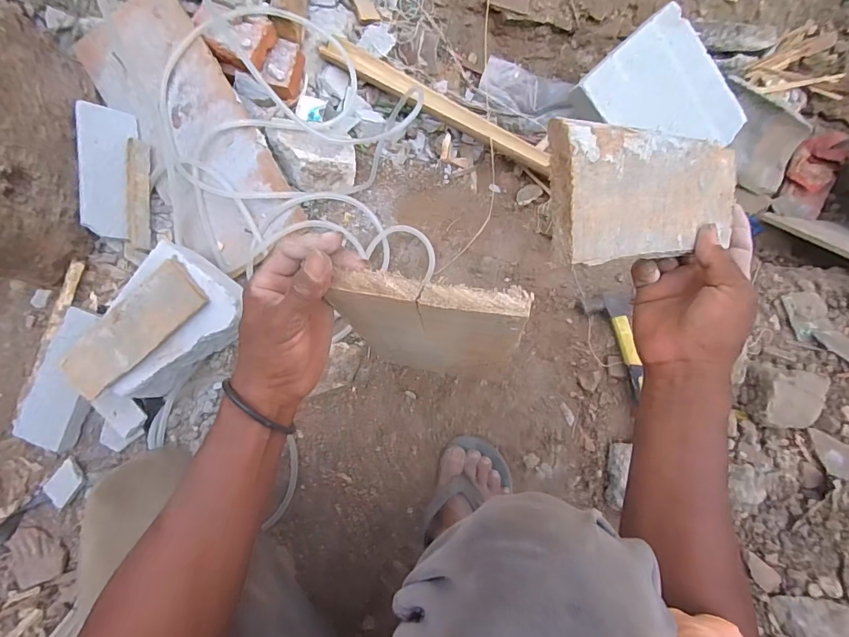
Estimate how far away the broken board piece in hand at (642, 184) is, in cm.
31.0
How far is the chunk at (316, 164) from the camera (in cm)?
69.2
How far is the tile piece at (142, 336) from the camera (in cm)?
56.0
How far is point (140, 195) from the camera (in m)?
0.652
